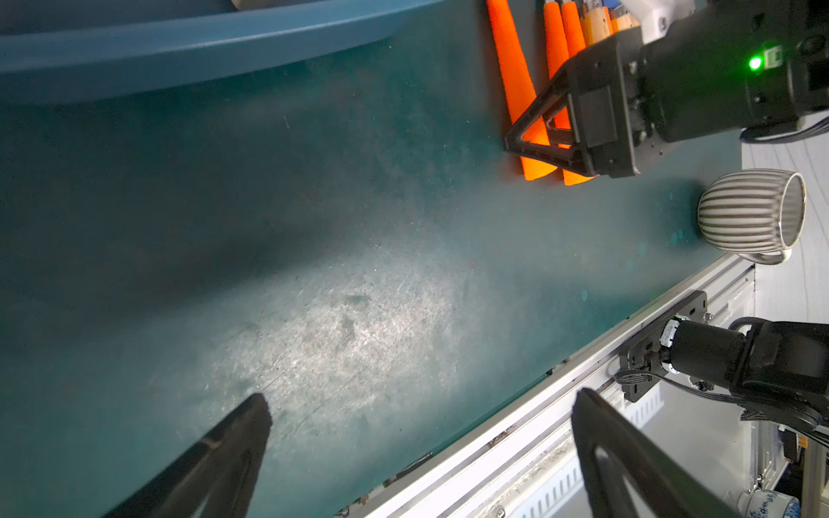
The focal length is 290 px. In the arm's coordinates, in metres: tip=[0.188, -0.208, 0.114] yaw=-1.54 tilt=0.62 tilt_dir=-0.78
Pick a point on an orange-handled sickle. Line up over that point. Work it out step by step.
Orange-handled sickle: at (519, 89)
Going straight down, the gripper lands at: (336, 325)
Gap right in the image ~ 0.143 m
Gap up in the image ~ 0.164 m
Image right, in the arm's axes = (cos(yaw), sin(yaw)) = (cos(-1.54), sin(-1.54)) = (0.031, -1.000)
Image up, in the arm's axes = (-sin(yaw), cos(yaw)) = (1.000, 0.031)
Move = gap right * image right + gap up * image up = 0.143 * (0.031, -1.000) + 0.164 * (1.000, 0.031) = (0.168, -0.138) m
Goal = tip + move = (0.188, -0.208) + (0.168, -0.138) = (0.356, -0.346) m
Distance to move = sqrt(0.168**2 + (-0.138)**2) = 0.217 m
Lined up already (within 0.02 m)? 0.217 >= 0.02, so no
